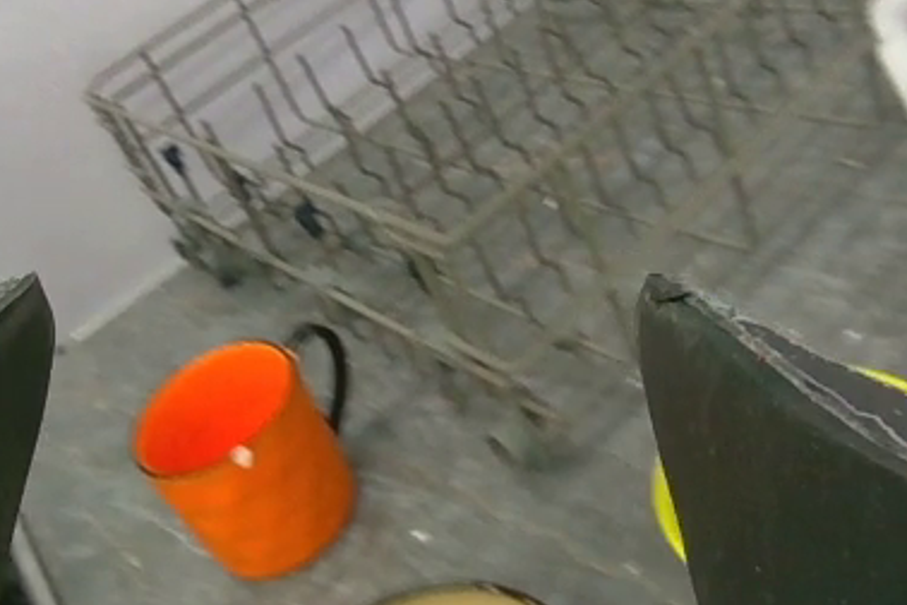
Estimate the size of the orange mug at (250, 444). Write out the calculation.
Physical size: about 11.5 cm
Edges: (226, 347), (284, 575)
Size in the image = sqrt((284 - 226)^2 + (575 - 347)^2) = 235 px
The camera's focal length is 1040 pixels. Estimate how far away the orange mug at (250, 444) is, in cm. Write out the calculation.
Distance = focal length * physical size / size in the image = 1040 * 11.5 / 235 = 50.9 cm
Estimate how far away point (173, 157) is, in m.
0.808
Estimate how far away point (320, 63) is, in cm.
89.0
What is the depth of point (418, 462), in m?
0.538
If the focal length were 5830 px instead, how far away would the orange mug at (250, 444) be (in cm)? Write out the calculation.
Distance = focal length * physical size / size in the image = 5830 * 11.5 / 235 = 285.3 cm
